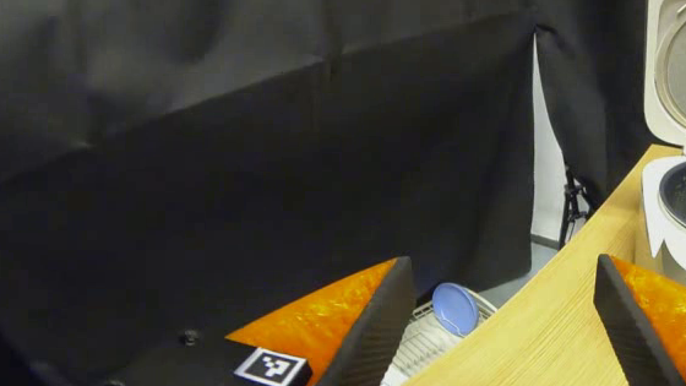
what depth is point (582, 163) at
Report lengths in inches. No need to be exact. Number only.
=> 41
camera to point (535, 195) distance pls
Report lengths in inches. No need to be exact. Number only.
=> 49
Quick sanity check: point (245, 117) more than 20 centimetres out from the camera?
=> Yep.
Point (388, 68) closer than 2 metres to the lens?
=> Yep.
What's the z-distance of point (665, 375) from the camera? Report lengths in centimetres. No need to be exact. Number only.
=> 6
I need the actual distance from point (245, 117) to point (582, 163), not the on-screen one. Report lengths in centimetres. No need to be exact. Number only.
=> 102
